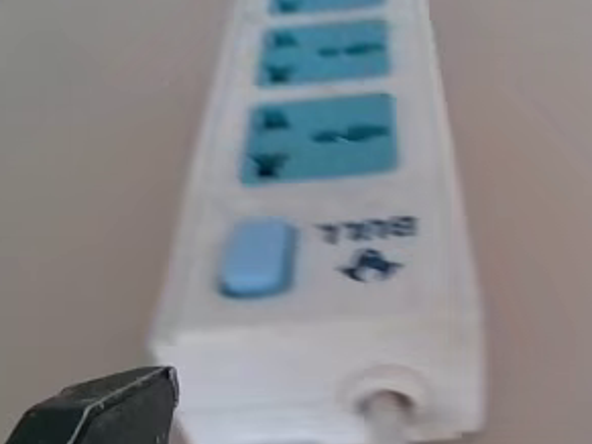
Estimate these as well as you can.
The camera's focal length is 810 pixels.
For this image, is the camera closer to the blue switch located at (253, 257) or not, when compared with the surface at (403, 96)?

Yes

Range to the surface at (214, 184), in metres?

0.195

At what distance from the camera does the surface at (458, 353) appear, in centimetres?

15.8

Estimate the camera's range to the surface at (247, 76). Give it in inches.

9.2

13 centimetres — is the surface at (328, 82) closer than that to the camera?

No

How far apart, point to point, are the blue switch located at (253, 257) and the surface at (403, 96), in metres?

0.074

